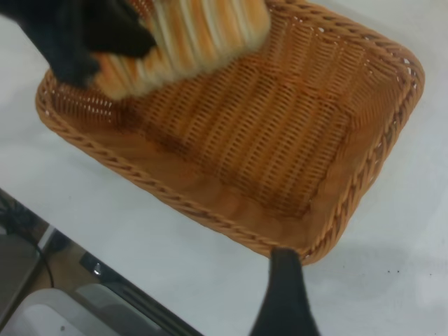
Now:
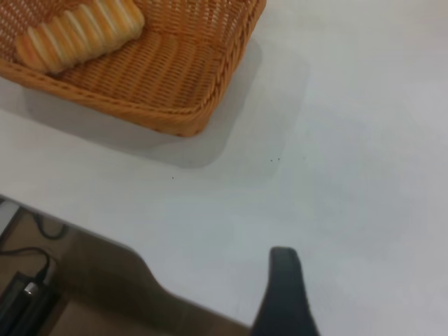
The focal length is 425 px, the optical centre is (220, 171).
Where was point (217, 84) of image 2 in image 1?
[336, 217]
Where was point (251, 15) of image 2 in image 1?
[398, 114]
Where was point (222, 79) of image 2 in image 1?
[343, 211]
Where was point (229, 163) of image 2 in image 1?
[337, 266]
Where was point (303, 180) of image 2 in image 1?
[424, 306]
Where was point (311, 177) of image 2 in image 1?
[434, 303]
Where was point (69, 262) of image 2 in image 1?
hidden
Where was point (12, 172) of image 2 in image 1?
[108, 236]
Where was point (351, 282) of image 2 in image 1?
out of view
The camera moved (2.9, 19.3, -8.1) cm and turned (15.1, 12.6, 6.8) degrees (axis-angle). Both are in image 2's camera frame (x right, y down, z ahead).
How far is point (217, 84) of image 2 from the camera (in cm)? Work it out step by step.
Same point in image 1: (336, 217)
Lens distortion: small
Corrected for the turn = (336, 217) rotated by (-15.1, -12.6, -6.8) degrees = (255, 323)
Shift in y = 323 - 84 = 239 px
Pixels from centre = 323 - 171 = 152 px
Depth = (focal length * move down - pixels from centre * move ahead) / shift = (425 * 19.3 - 152 * (-8.1)) / 239 = (8202.5 - (-1231.2)) / 239 = 9433.7 / 239 = 39.5 cm
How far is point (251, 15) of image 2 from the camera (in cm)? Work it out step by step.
Same point in image 1: (398, 114)
Lens distortion: small
Corrected for the turn = (398, 114) rotated by (-15.1, -12.6, -6.8) degrees = (294, 213)
Shift in y = 213 - 15 = 198 px
Pixels from centre = 213 - 171 = 42 px
Depth = (focal length * move down - pixels from centre * move ahead) / shift = (425 * 19.3 - 42 * (-8.1)) / 198 = (8202.5 - (-340.2)) / 198 = 8542.7 / 198 = 43.1 cm
